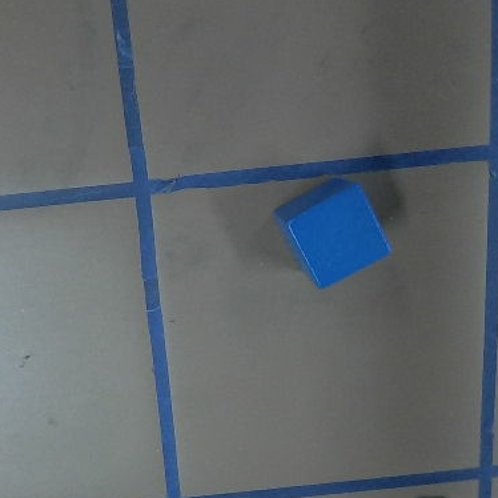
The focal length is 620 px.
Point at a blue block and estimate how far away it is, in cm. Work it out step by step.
Location: (334, 232)
Endpoints: (294, 252), (373, 210)
Span in pixels = √((373 - 294)² + (252 - 210)²) = 89 px
Physical span ≈ 5.2 cm
Depth = focal length · physical span / span in pixels = 620 · 5.2 / 89 = 36.2 cm
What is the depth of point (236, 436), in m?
0.46
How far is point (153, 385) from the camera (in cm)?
44.7
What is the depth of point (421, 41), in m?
0.39
